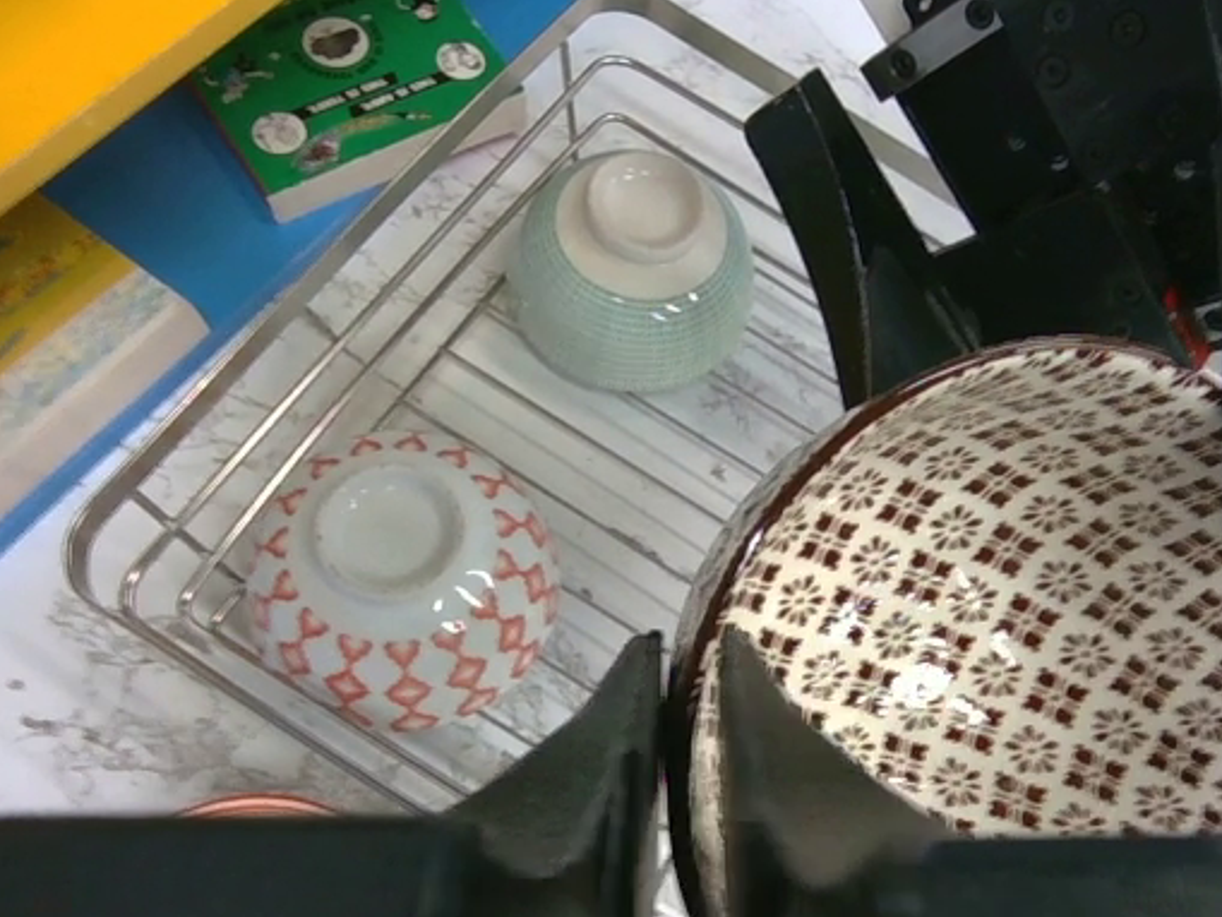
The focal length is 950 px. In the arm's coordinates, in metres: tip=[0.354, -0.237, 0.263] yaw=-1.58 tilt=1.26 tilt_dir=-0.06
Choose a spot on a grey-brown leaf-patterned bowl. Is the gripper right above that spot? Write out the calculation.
Grey-brown leaf-patterned bowl: pixel (983, 582)
Spot straight below the gripper: (689, 653)
Offset right in the picture ≈ 0.057 m
Offset up in the picture ≈ 0.019 m
Picture right, in the arm's axes = (cos(yaw), sin(yaw)) = (cos(-1.58), sin(-1.58)) = (-0.009, -1.000)
Picture up, in the arm's axes = (-sin(yaw), cos(yaw)) = (1.000, -0.009)
Move = offset right × picture right + offset up × picture up = 0.057 × (-0.009, -1.000) + 0.019 × (1.000, -0.009) = (0.018, -0.057) m
Goal = tip + move = (0.354, -0.237) + (0.018, -0.057) = (0.372, -0.294) m
Distance to move = √(0.018² + (-0.057)²) = 0.060 m
Lined up (within 0.02 m)? 0.060 ≥ 0.02, so no
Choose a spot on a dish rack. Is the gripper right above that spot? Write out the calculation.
Dish rack: pixel (394, 334)
Spot straight below the gripper: (689, 653)
Offset right in the picture ≈ -0.098 m
Offset up in the picture ≈ 0.193 m
Picture right, in the arm's axes = (cos(yaw), sin(yaw)) = (cos(-1.58), sin(-1.58)) = (-0.009, -1.000)
Picture up, in the arm's axes = (-sin(yaw), cos(yaw)) = (1.000, -0.009)
Move = offset right × picture right + offset up × picture up = -0.098 × (-0.009, -1.000) + 0.193 × (1.000, -0.009) = (0.194, 0.096) m
Goal = tip + move = (0.354, -0.237) + (0.194, 0.096) = (0.548, -0.141) m
Distance to move = √(0.194² + 0.096²) = 0.216 m
Lined up (within 0.02 m)? 0.216 ≥ 0.02, so no
